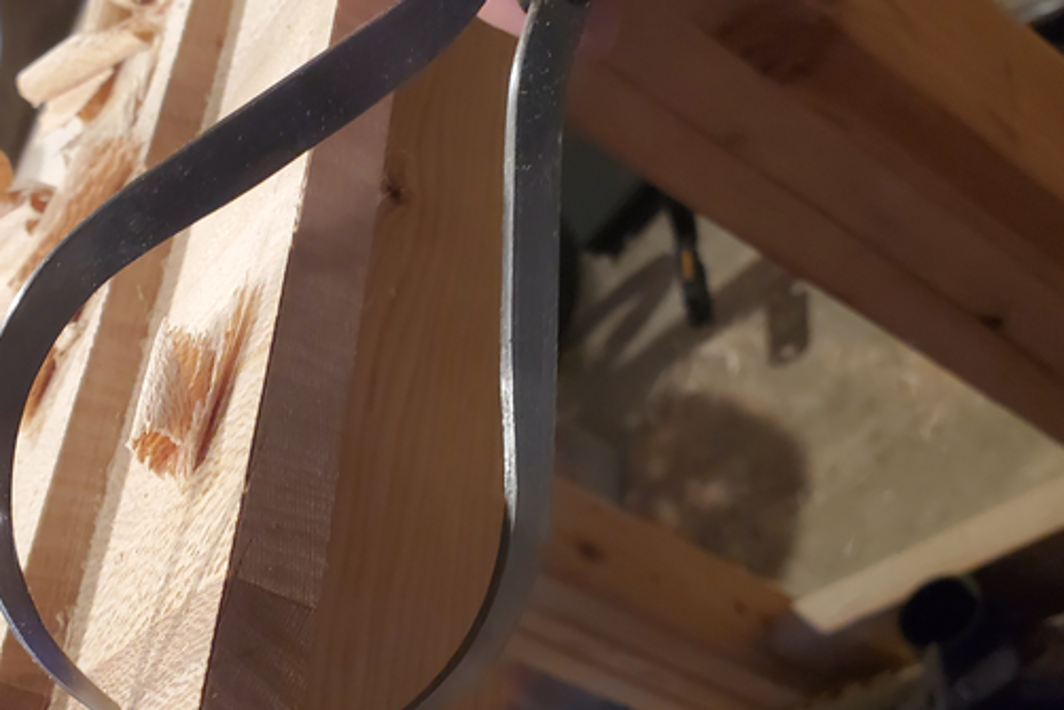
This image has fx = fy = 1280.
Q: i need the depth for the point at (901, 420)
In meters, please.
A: The point at (901, 420) sits about 0.608 meters away.
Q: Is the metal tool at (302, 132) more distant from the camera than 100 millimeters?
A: Yes.
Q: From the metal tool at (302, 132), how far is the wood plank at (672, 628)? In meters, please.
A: The distance is about 0.323 meters.
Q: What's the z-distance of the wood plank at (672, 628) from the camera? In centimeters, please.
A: Estimated at 45.5 centimeters.
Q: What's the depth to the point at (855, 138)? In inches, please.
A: Its depth is about 11.1 inches.
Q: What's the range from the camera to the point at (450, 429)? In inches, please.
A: Looks like 9.1 inches.
